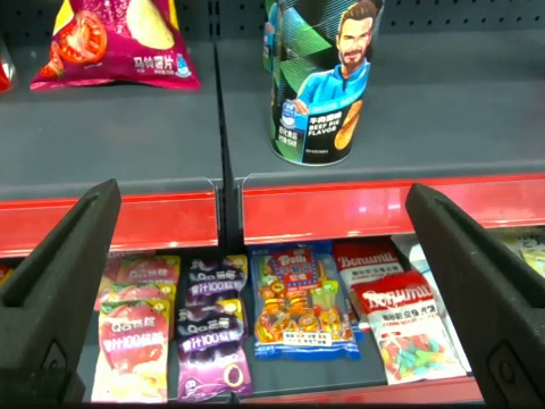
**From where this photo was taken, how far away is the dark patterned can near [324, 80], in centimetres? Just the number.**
23.6

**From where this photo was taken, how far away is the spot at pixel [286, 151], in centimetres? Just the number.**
27.9

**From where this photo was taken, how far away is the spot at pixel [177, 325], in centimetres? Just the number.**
59.7

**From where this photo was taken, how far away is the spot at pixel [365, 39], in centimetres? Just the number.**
22.6

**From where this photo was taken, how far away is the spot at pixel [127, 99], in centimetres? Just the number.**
35.1

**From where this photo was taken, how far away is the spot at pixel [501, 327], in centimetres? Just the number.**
8.5

